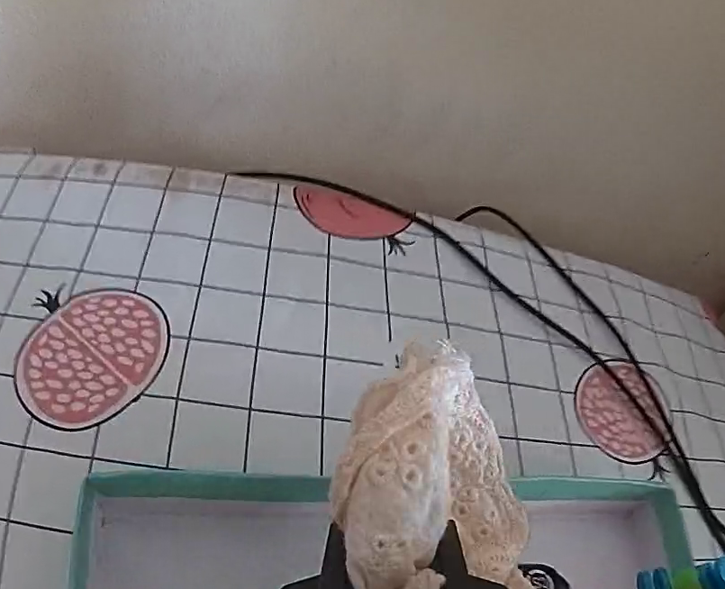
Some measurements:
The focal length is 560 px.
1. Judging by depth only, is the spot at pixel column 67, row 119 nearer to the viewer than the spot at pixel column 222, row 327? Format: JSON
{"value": false}
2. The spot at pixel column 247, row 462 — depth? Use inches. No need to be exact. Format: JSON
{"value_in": 7}
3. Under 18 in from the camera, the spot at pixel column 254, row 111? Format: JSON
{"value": true}
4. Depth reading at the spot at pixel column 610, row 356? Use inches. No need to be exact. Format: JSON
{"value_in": 11}
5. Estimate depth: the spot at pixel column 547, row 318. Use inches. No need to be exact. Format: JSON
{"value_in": 11}
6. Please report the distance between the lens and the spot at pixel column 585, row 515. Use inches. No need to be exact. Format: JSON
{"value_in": 8}
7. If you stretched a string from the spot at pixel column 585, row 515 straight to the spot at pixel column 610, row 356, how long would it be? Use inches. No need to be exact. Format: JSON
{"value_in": 4}
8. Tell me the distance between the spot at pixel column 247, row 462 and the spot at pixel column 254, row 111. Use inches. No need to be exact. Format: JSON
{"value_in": 9}
